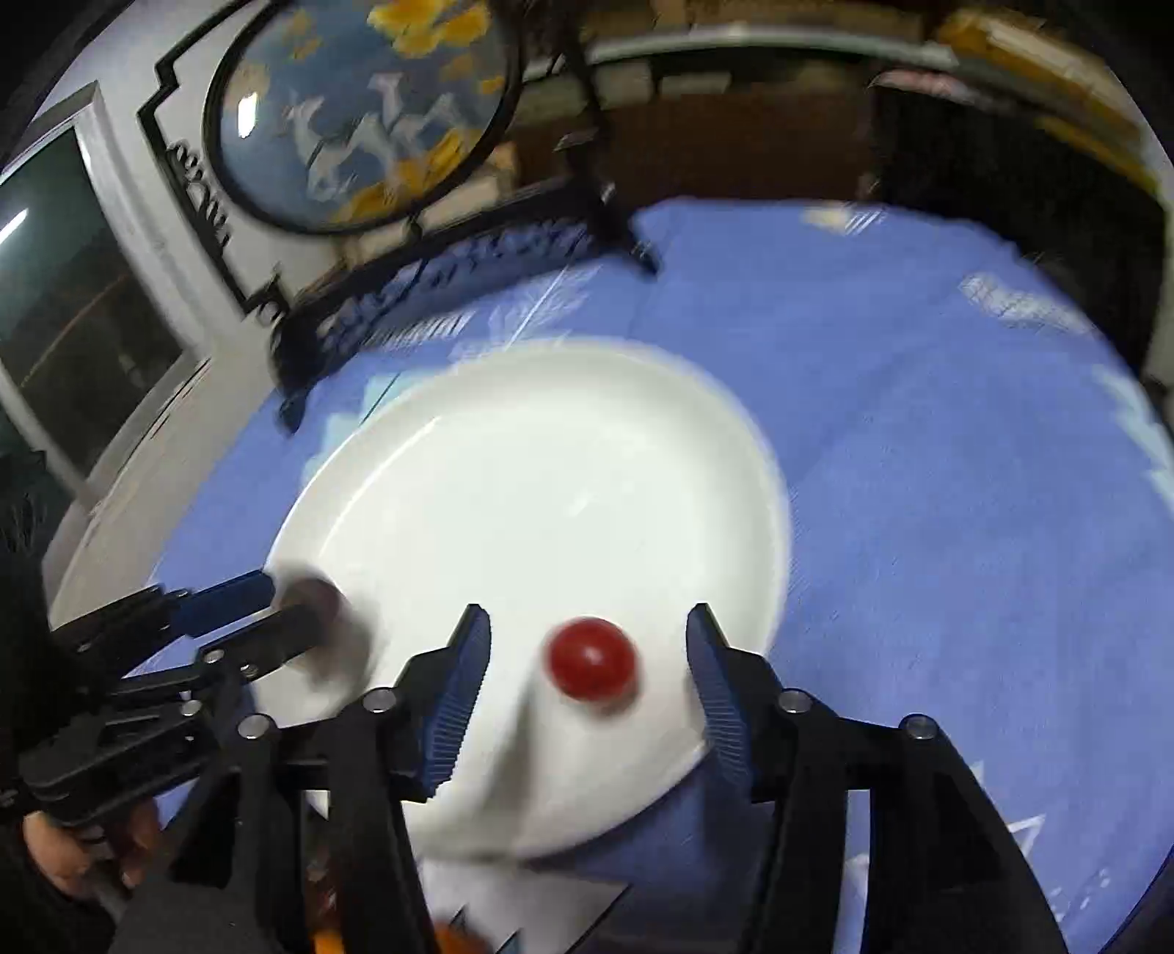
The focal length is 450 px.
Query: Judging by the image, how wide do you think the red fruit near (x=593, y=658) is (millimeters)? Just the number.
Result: 30
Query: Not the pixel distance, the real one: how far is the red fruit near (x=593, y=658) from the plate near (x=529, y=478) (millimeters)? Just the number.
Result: 120
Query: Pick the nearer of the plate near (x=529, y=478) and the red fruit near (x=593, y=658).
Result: red fruit
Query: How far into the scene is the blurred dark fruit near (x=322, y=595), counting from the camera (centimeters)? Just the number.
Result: 18
